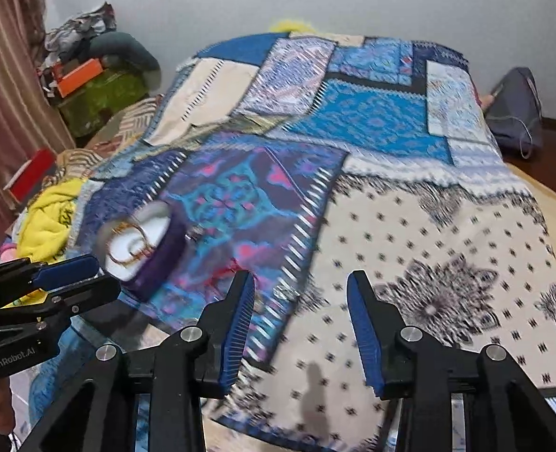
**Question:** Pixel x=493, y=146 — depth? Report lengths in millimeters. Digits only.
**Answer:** 389

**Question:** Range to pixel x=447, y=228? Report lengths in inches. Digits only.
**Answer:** 9.0

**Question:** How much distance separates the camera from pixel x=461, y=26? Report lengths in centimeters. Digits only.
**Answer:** 90.8

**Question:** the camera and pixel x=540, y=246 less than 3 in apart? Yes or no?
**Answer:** no

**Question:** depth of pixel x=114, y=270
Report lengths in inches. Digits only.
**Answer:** 9.8

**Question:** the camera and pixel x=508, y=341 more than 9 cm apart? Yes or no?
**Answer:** yes

